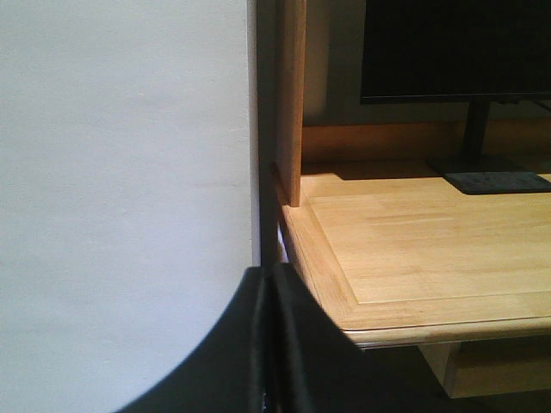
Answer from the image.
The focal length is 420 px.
[INFO] measured distance the spot at (x=397, y=292) to the spot at (x=445, y=151) (cm): 61.7
[INFO] the spot at (x=195, y=101) range from camera (cm): 64.1
[INFO] depth to the spot at (x=445, y=151) (cm): 94.1
[INFO] farther item, the spot at (x=206, y=69) vs the spot at (x=368, y=379): spot at (x=206, y=69)
[INFO] measured depth of the spot at (x=509, y=262) (cm): 54.6
[INFO] which nearer the spot at (x=397, y=292) or the spot at (x=114, y=342): spot at (x=397, y=292)
[INFO] spatial distance the spot at (x=509, y=262) to the spot at (x=114, y=342) (cm): 66.3
[INFO] dist the spot at (x=206, y=69) to the spot at (x=368, y=379) (cm): 60.3
